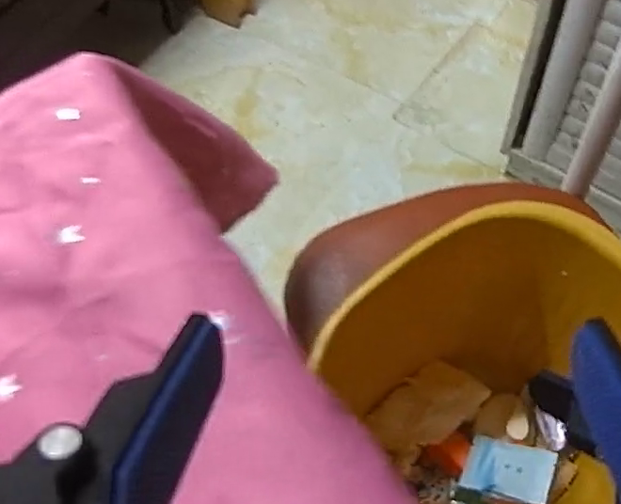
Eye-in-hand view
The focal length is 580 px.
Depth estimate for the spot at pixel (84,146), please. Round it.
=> 25 centimetres or so.
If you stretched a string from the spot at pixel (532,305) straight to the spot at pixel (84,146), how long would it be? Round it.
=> It's about 33 centimetres.
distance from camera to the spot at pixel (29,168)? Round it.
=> 25 centimetres, roughly.
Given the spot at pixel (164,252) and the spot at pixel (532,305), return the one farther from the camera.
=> I think the spot at pixel (532,305).
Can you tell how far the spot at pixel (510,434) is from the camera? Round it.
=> Depth: 47 centimetres.
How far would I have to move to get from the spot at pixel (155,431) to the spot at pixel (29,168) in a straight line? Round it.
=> Roughly 20 centimetres in a straight line.
